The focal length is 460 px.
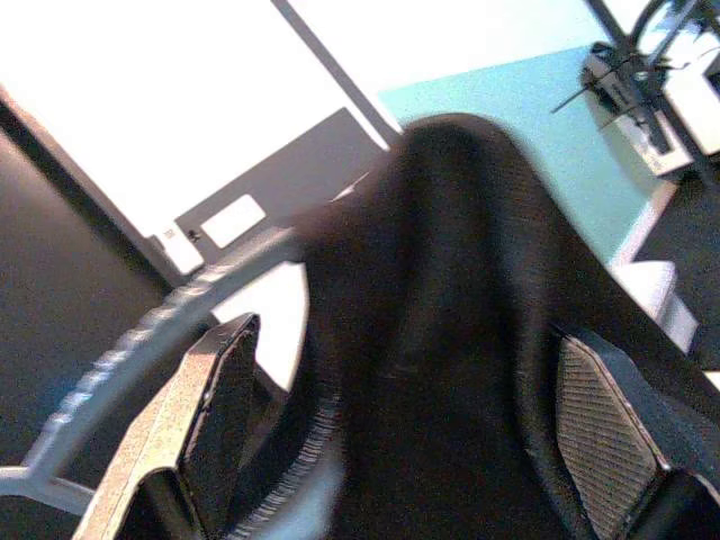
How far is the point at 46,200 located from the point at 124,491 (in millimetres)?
1101

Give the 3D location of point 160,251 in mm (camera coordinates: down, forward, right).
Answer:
(-25, 975, -424)

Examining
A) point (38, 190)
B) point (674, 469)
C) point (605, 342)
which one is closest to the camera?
point (674, 469)

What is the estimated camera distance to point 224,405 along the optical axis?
0.267 ft

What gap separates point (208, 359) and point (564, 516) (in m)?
0.079

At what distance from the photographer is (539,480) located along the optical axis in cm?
10.1

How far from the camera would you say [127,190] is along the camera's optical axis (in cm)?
97.8

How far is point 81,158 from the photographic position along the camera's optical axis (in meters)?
0.970

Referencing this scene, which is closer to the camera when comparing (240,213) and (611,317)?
(611,317)

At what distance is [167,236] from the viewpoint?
3.226 ft

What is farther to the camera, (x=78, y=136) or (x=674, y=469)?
(x=78, y=136)

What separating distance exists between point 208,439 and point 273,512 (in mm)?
34

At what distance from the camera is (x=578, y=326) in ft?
0.315

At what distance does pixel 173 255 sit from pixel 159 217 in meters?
0.091

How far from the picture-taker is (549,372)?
9.8 cm

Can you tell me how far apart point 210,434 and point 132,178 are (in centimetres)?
104.4

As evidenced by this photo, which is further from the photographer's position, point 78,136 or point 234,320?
point 78,136

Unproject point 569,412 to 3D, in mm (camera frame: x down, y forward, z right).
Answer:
(30, 90, 42)

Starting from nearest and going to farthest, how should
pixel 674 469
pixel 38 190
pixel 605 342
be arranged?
pixel 674 469, pixel 605 342, pixel 38 190

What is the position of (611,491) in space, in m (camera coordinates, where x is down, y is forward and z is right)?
(0.038, 0.075, 0.042)

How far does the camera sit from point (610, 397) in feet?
0.252

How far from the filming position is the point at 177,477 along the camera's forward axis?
6.5cm
